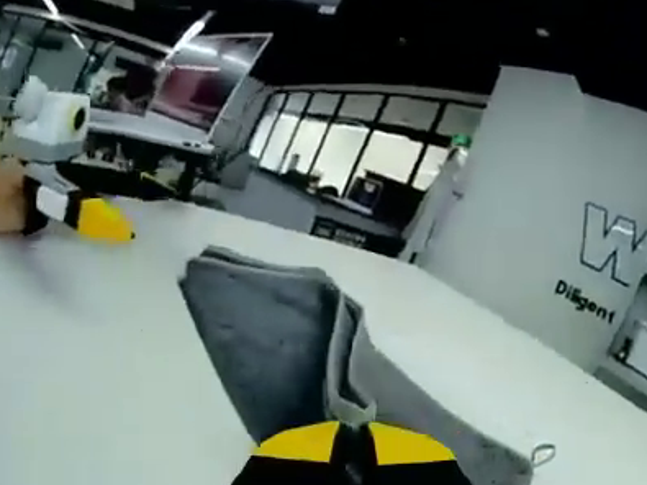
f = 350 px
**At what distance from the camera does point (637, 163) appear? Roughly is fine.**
~174 cm

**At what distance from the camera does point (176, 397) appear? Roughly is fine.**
~19 cm

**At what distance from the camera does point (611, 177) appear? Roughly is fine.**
~190 cm

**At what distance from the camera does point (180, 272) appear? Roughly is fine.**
~37 cm

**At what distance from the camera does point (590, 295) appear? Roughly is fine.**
~191 cm

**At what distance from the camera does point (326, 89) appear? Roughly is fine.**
~556 cm

